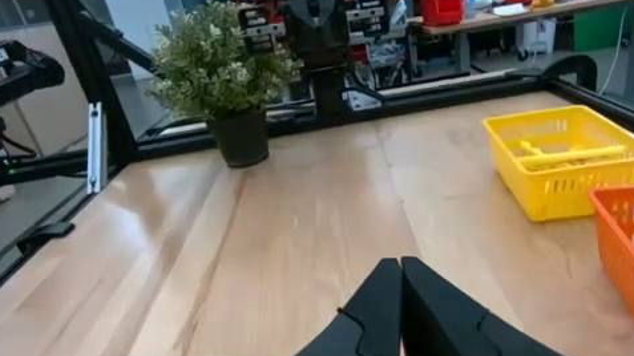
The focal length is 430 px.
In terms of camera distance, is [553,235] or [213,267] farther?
[213,267]

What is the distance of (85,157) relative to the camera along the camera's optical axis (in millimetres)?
772

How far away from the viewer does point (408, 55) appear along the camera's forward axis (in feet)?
7.779

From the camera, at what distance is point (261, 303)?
350mm

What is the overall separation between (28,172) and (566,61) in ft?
3.064

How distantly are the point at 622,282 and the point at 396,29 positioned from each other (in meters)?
2.171

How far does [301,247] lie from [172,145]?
434 mm

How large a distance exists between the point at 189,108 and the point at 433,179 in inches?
12.57

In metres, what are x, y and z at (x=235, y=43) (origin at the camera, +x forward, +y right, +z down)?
(0.552, -0.099, -0.167)

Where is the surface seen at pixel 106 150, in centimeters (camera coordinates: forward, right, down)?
(71.6, -33.3, -4.2)

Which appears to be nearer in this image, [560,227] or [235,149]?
[560,227]

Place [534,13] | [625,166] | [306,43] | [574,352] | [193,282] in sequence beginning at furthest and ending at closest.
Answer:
[534,13] > [306,43] > [193,282] > [625,166] > [574,352]

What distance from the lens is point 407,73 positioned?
2442mm

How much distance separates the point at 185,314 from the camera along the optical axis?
0.356m

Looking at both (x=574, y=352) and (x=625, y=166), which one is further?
(x=625, y=166)

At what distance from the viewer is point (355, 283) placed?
34.7 centimetres

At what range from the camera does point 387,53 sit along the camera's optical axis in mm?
2375

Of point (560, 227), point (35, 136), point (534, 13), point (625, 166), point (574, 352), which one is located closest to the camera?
point (574, 352)

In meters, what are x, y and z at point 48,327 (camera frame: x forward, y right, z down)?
(0.379, -0.229, 0.129)

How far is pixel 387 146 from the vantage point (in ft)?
2.006

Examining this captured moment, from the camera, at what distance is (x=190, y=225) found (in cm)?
50.5

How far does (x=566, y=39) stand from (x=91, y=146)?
4975 millimetres

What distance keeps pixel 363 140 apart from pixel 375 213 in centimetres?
23.1
